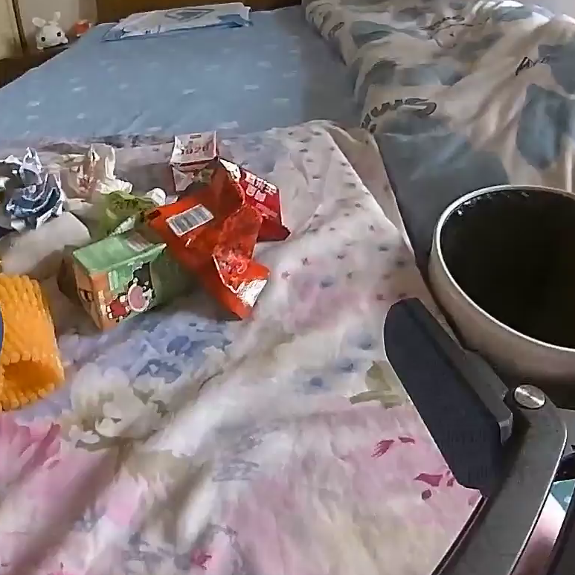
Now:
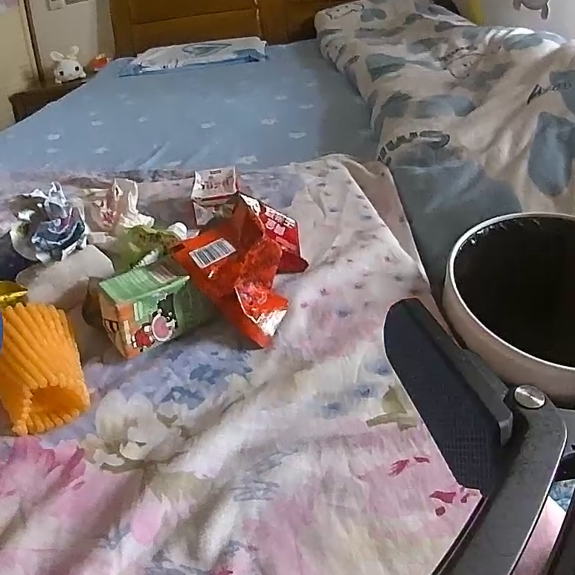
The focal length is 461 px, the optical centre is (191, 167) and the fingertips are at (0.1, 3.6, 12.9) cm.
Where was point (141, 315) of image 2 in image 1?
[116, 284]
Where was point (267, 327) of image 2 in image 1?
[247, 297]
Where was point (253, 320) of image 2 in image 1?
[232, 289]
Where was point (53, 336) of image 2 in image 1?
[27, 309]
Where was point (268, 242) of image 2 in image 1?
[247, 208]
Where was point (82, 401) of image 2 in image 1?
[57, 375]
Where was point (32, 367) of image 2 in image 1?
[4, 341]
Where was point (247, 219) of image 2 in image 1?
[226, 184]
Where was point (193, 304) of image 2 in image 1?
[170, 273]
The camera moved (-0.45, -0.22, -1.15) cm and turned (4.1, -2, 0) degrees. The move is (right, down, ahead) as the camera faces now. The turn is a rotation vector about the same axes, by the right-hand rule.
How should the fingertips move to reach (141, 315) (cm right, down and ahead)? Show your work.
Same point in image 1: (116, 284)
Lens distortion: small
Without the rotation = (116, 284) rotated by (-4.1, 2, 0) degrees = (131, 319)
Disparity in x = 131 − 141 = -10 px
Pixels from centre = 131 − 191 = -60 px
Depth = (focal length × move right − pixels from centre × move ahead) ÷ disparity = (461 × (-0.45) − (-60) × (-1.15)) ÷ (-10) = (-207.45 − 69) ÷ (-10) = -276.45 ÷ (-10) = 27.6 cm
Right of the camera ≈ -3.1 cm
Down from the camera ≈ 9.2 cm
From the fingertips = (right, down, depth) − fingertips = (-3.1, 9.2, 27.6) − (0.1, 3.6, 12.9) = (-3.2, 5.6, 14.7) cm
Between the fingers? no
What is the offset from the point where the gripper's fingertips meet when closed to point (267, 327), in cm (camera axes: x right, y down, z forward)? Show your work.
Same point in image 1: (247, 297)
Lens distortion: small
Without the rotation = (247, 297) rotated by (-4.1, 2, 0) degrees = (265, 334)
Disparity in y = 334 − 327 = 7 px, too small to triangulate
Estimated depth ≈ 29.4 cm
Right of the camera ≈ 5.2 cm
Down from the camera ≈ 10.8 cm
From the fingertips = (right, down, depth) − fingertips = (5.2, 10.8, 29.4) − (0.1, 3.6, 12.9) = (5.1, 7.2, 16.5) cm
Between the fingers? no
